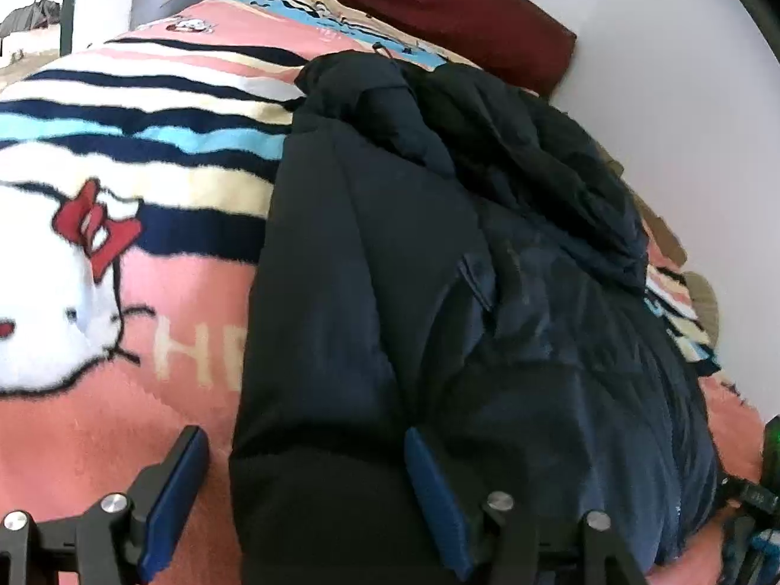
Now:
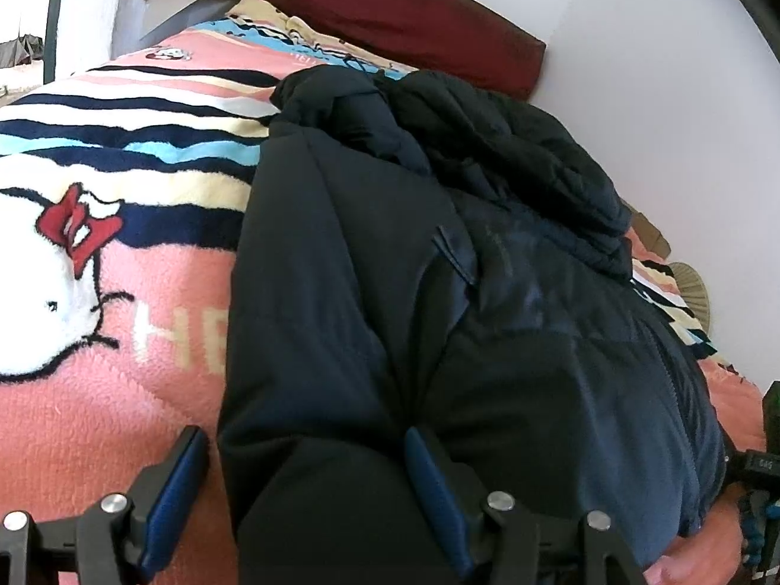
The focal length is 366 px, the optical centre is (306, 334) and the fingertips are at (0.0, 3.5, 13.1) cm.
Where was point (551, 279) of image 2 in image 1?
[564, 306]
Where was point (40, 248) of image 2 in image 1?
[57, 248]
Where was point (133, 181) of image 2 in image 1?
[152, 179]
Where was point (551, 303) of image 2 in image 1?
[560, 332]
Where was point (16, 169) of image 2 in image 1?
[31, 160]
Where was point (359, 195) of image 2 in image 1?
[382, 208]
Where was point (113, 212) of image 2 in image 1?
[132, 213]
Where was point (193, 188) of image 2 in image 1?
[214, 188]
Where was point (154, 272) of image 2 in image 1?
[175, 283]
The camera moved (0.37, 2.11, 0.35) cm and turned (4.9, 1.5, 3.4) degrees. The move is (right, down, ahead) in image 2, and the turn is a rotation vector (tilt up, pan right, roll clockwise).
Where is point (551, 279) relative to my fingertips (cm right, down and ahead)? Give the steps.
Match in image 1: (564, 306)
Lens distortion: significant, but it mostly cancels in the depth
Corrected for the turn = (564, 306) rotated by (-4.9, -1.5, -3.4) degrees = (548, 323)
Shift in y = 323 - 279 = 44 px
Pixels from centre = 323 - 334 = -11 px
Depth = (focal length * move down - pixels from centre * move ahead) / shift = (366 * 2.11 - (-11) * 0.35) / 44 = (772.26 - (-3.85)) / 44 = 776.11 / 44 = 17.6 cm
Right of the camera ≈ 14.3 cm
Down from the camera ≈ -3.2 cm
Offset = (right, down, depth) - fingertips = (14.3, -3.2, 17.6) - (0.0, 3.5, 13.1) = (14.3, -6.7, 4.5) cm
Would closing now pinch that exact spot? no
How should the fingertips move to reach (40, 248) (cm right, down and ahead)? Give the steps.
Match in image 1: (57, 248)
Lens distortion: too large to triangulate
Estimated depth ≈ 14.5 cm
Right of the camera ≈ -13.5 cm
Down from the camera ≈ -4.3 cm
Offset = (right, down, depth) - fingertips = (-13.5, -4.3, 14.5) - (0.0, 3.5, 13.1) = (-13.5, -7.8, 1.4) cm
Would closing now pinch that exact spot? no
